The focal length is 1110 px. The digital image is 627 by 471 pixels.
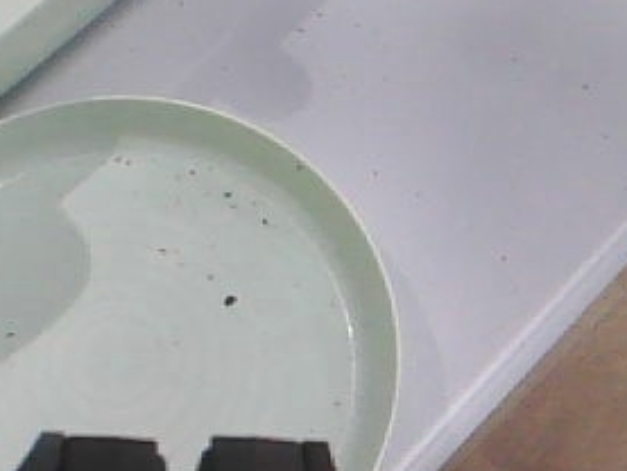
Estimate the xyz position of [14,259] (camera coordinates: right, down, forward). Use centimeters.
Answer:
(-10.3, 0.8, 37.5)

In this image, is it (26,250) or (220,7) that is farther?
(220,7)

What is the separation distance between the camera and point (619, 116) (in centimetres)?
42.0

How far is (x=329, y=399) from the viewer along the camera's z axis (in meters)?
0.361

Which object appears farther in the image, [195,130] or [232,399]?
[195,130]

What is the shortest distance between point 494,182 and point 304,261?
2.99 inches

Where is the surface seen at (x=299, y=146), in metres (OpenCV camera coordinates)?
(-0.005, -0.033, 0.407)

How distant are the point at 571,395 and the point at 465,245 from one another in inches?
35.30

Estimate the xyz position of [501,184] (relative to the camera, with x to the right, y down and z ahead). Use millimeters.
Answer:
(66, -18, 405)

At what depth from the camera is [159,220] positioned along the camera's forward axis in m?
0.385

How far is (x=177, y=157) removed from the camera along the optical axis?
39.5cm

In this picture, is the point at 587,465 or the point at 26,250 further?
the point at 587,465

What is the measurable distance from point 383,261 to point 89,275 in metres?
0.102

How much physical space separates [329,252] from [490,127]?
0.082 metres

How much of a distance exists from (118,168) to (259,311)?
0.243 ft

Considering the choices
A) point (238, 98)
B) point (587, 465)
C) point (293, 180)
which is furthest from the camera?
point (587, 465)

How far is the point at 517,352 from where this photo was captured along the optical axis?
379 millimetres

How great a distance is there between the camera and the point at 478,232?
39.6cm

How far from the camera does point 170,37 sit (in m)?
0.424

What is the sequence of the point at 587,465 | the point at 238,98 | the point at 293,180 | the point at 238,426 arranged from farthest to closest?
the point at 587,465, the point at 238,98, the point at 293,180, the point at 238,426

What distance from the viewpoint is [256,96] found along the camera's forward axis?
1.363 feet

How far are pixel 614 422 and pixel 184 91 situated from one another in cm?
93.3

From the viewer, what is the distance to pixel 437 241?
394 mm
